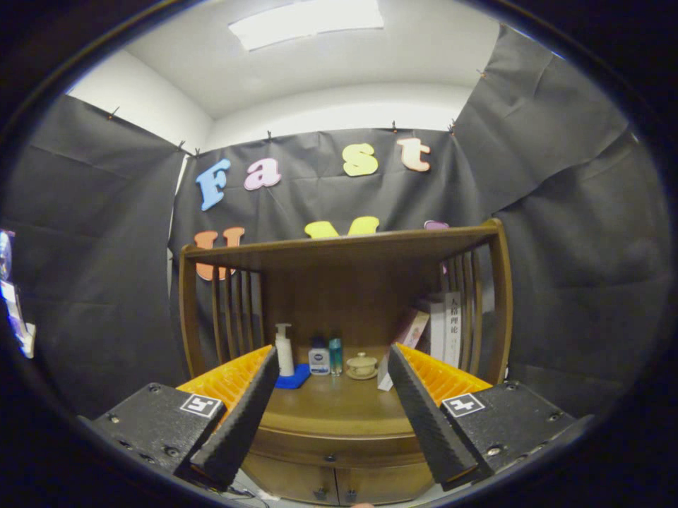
What's the depth to the small pale lidded bowl?
Answer: 52.1 centimeters
Check whether the camera can see a white pump bottle. Reply YES or NO.
Answer: YES
From where this photo was taken, how far away is the spot at column 317, row 254?
Answer: 40.8 centimeters
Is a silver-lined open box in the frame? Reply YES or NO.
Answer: NO
Please tell me the depth of the wooden shelf at column 343, row 245 as seen from the camera.
Answer: 34.5 centimeters
